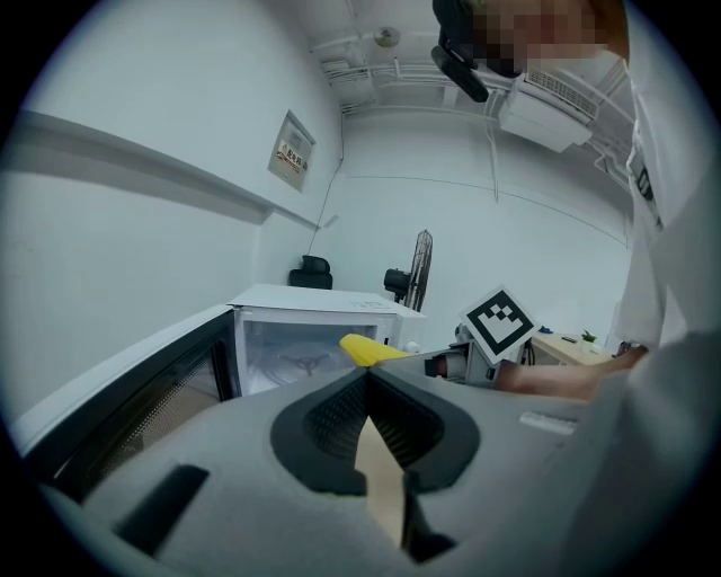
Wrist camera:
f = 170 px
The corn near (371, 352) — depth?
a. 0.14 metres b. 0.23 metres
b. 0.23 metres

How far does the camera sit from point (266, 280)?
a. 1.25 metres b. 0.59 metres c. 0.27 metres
a. 1.25 metres

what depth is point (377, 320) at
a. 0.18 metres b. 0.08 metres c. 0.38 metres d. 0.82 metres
c. 0.38 metres

